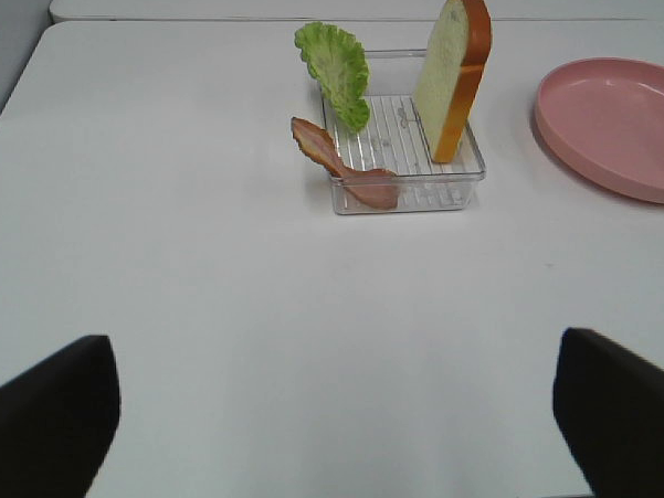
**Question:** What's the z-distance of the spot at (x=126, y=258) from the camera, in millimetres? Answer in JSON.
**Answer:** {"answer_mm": 447}

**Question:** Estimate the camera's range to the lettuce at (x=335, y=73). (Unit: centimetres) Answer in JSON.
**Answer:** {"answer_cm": 54.8}

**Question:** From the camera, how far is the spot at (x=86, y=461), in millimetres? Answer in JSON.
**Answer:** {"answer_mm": 109}

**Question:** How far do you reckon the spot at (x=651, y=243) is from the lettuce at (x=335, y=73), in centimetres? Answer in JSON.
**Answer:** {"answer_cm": 33.2}

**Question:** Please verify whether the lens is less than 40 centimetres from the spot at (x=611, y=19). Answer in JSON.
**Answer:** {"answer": false}

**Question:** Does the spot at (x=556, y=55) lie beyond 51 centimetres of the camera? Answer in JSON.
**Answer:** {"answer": true}

